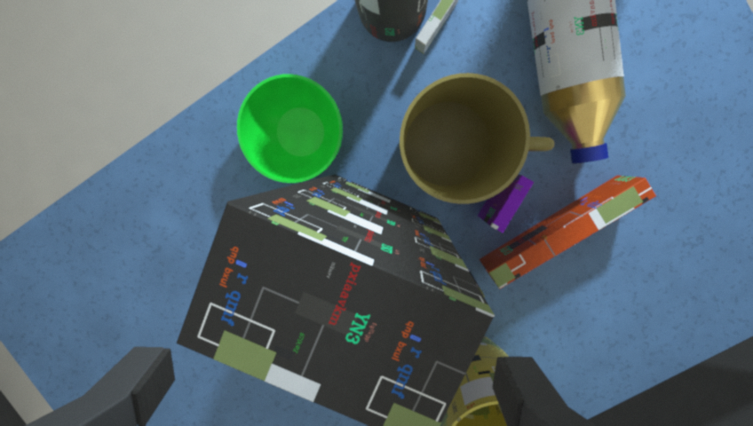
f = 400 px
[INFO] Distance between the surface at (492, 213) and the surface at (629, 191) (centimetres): 11.9
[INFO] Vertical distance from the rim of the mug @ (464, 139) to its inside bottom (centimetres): 11.1
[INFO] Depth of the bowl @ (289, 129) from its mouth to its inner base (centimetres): 4.1
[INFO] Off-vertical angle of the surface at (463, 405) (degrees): 0
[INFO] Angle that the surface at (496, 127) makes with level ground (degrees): 88
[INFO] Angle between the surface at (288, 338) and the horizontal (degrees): 0
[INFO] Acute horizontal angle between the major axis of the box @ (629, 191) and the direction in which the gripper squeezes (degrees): 36
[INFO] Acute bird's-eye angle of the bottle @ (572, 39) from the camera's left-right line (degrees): 79
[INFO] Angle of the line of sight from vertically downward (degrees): 9
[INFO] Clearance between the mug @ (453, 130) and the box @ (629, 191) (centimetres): 7.1
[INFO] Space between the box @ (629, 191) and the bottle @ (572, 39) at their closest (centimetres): 3.0
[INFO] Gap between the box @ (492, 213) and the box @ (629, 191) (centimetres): 2.9
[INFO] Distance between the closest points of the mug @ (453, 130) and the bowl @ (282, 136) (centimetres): 5.4
